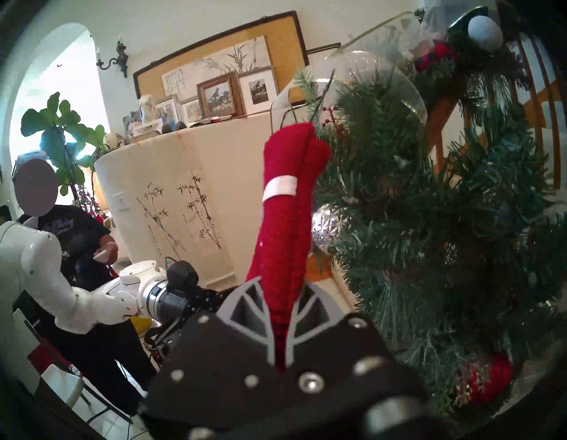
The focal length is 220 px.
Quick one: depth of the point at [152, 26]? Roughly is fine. About 1.47m.
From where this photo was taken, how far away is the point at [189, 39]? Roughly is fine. About 1.49m.
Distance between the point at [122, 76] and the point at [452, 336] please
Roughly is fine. About 2.57m.
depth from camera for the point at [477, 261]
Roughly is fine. About 0.18m.
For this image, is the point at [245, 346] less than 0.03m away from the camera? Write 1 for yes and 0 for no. 0
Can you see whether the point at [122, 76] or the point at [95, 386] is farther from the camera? The point at [122, 76].
